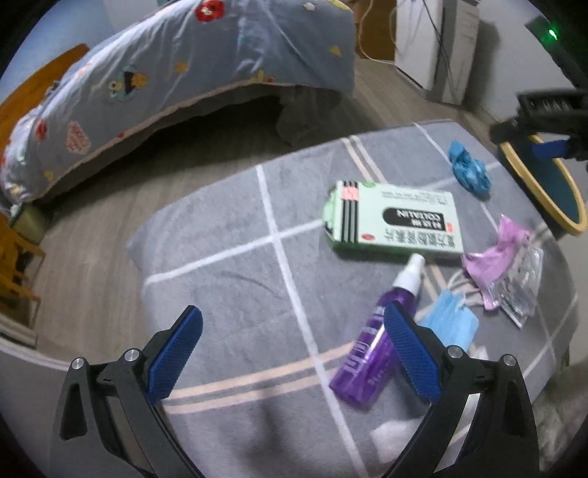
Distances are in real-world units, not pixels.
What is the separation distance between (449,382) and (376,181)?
22.2cm

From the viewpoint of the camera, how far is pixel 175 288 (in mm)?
200

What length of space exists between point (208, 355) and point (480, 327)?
248 millimetres

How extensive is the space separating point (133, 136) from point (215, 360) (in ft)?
2.585

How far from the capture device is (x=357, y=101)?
0.744m

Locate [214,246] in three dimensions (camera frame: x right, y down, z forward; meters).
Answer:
(-0.080, 0.004, 0.218)

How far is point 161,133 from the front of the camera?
818 millimetres

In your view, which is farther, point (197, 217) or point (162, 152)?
point (162, 152)

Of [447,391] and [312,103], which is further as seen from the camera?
[312,103]

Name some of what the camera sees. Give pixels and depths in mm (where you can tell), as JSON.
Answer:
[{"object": "purple spray bottle", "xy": [379, 333], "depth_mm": 138}, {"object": "clear plastic packet", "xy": [522, 291]}, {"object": "green-and-white box", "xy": [395, 221], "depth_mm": 189}, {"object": "blue face mask", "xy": [450, 325], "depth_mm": 139}, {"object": "grey checked mat", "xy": [235, 272], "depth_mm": 203}, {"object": "pink wrapper", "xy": [496, 254]}]

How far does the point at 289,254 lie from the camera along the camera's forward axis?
0.206 metres

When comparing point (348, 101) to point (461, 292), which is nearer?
point (461, 292)

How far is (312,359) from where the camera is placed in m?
0.160

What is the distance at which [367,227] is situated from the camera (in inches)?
7.45

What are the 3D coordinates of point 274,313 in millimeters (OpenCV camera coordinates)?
(-16, 59, 182)

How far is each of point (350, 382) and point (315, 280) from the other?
9.1 cm

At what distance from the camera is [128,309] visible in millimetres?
443

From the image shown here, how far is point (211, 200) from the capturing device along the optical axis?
247mm
